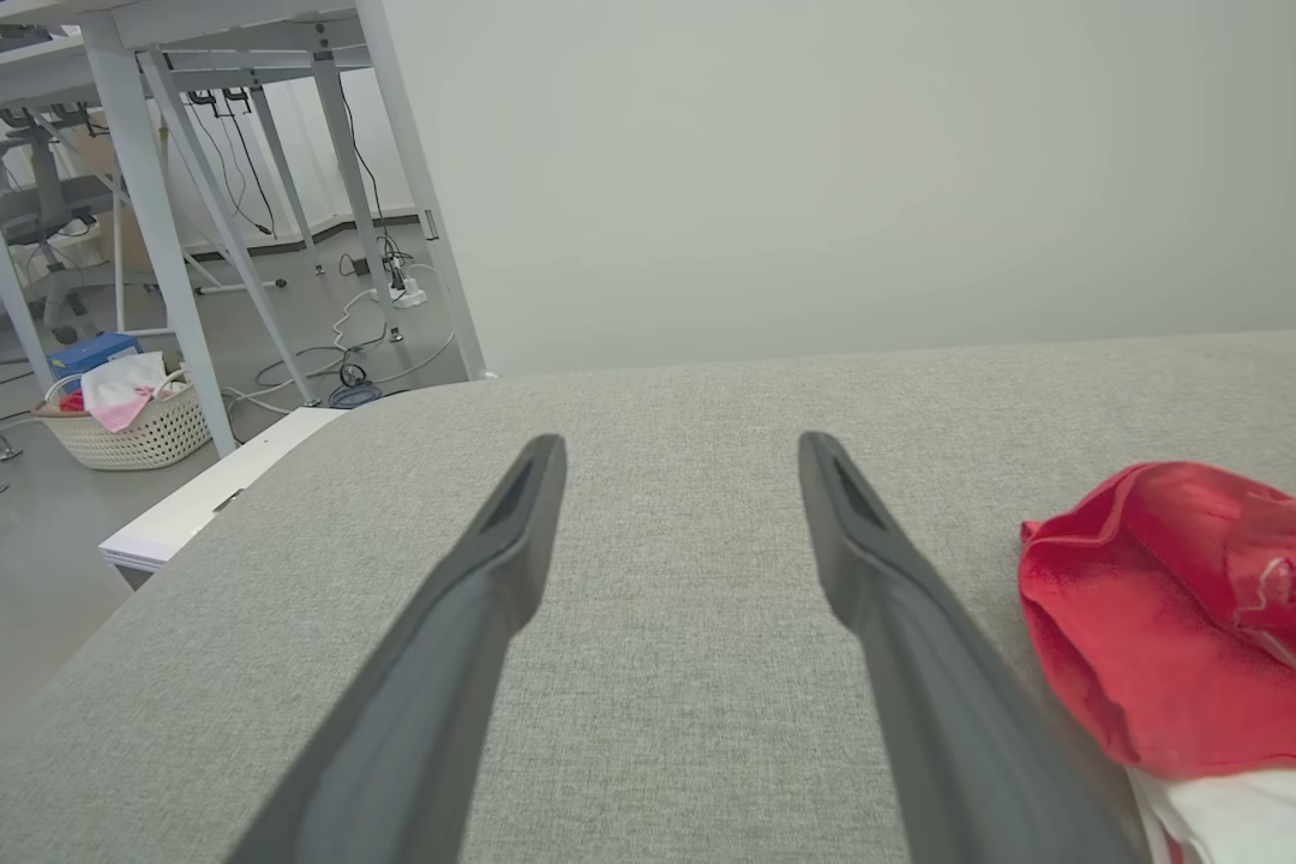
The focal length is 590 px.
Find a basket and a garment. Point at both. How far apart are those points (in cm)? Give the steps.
Basket: pixel (163, 436), depth ≈ 117.5 cm
Garment: pixel (1225, 595), depth ≈ 18.3 cm
Difference across the image ≈ 120.6 cm
Depth difference = 117.5 - 18.3 = 99.2 cm
Straight-line distance = √(difference across the image² + depth difference²) = √(120.6² + 99.2²) = 156.2 cm
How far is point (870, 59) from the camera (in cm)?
55.3
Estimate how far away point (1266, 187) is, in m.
0.569
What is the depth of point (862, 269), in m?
0.661
